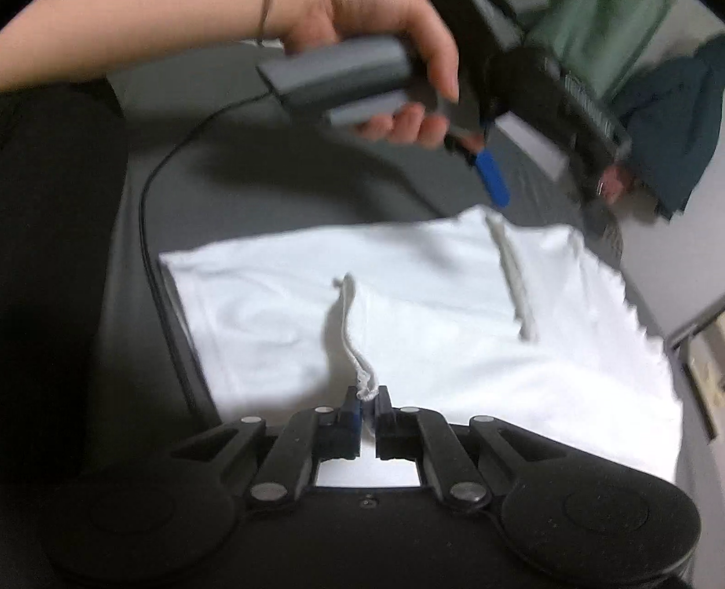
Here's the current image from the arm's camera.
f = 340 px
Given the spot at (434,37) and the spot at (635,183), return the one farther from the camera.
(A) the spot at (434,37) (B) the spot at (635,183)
B
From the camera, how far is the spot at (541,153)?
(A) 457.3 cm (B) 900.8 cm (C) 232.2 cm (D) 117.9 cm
D
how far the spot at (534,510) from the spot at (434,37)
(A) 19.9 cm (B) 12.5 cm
A
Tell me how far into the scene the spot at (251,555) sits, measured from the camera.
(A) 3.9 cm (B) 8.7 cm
A
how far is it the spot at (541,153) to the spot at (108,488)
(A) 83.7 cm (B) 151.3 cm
B
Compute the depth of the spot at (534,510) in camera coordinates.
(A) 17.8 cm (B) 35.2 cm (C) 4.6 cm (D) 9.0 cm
C
